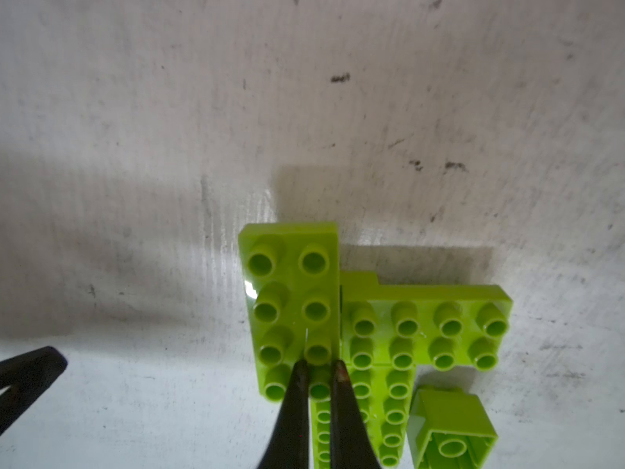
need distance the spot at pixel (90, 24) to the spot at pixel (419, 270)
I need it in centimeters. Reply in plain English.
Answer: The spot at pixel (90, 24) and the spot at pixel (419, 270) are 15.0cm apart.
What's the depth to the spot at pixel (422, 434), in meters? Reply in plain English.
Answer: The range from the camera to the spot at pixel (422, 434) is 0.128m.
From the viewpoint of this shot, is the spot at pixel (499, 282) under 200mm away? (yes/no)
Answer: Yes.
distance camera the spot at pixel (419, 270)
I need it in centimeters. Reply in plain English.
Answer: Along the camera's viewing axis, the spot at pixel (419, 270) is 11.9cm out.
